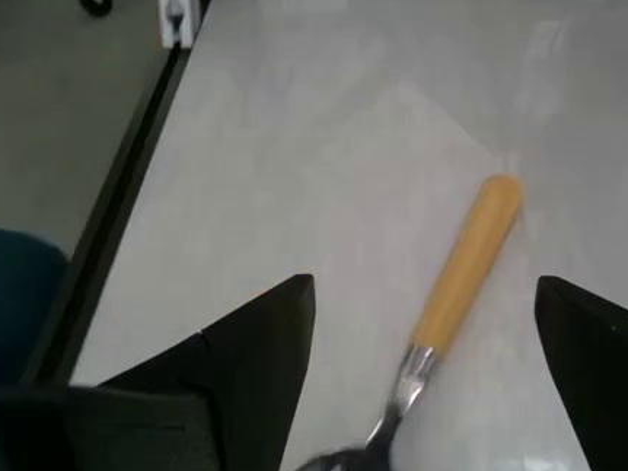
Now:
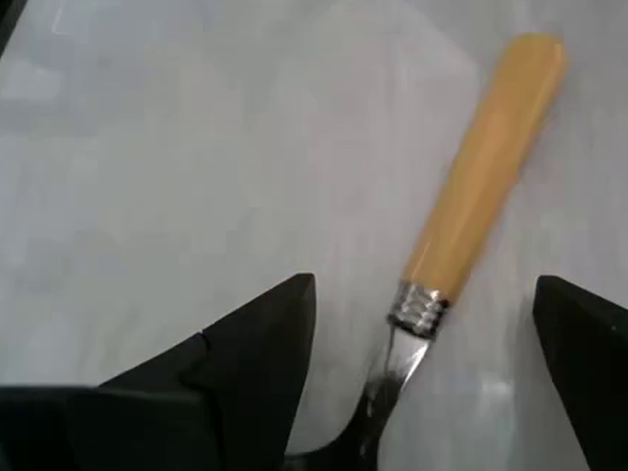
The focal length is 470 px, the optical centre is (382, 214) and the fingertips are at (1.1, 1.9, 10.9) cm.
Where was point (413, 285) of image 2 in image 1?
[415, 346]
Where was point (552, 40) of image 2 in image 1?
[516, 180]
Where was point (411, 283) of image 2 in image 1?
[414, 345]
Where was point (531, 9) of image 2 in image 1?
[515, 153]
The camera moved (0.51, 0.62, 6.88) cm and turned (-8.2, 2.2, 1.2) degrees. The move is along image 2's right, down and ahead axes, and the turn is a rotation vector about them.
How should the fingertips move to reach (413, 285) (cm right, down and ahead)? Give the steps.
In image 1: (415, 346)
Lens distortion: too large to triangulate
Depth ~ 10.8 cm
Right of the camera = (x - centre x) * depth / focal length = (413 - 382) * 10.8 / 470 = 0.7 cm
Down from the camera = (y - centre y) * depth / focal length = (285 - 214) * 10.8 / 470 = 1.6 cm
From the fingertips = (right, down, depth) - fingertips = (0.7, 1.6, 10.8) - (1.1, 1.9, 10.9) = (-0.4, -0.3, -0.1) cm
Between the fingers? yes
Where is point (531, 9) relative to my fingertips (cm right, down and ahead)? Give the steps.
In image 1: (515, 153)
Lens distortion: small
With the camera's turn undone = (515, 153) rotated by (8.2, -2.2, -1.2) degrees = (497, 81)
Shift in y = 81 - 9 = 72 px
Pixels from centre = 81 - 214 = -133 px
Depth = (focal length * move down - pixels from centre * move ahead) / shift = (470 * 0.62 - (-133) * 6.88) / 72 = (291.4 - (-915.04)) / 72 = 1206.44 / 72 = 16.8 cm
Right of the camera = (x - centre x) * depth / focal length = (531 - 382) * 16.8 / 470 = 5.3 cm
Down from the camera = (y - centre y) * depth / focal length = (9 - 214) * 16.8 / 470 = -7.3 cm
From the fingertips = (right, down, depth) - fingertips = (5.3, -7.3, 16.8) - (1.1, 1.9, 10.9) = (4.2, -9.2, 5.9) cm
Between the fingers? no
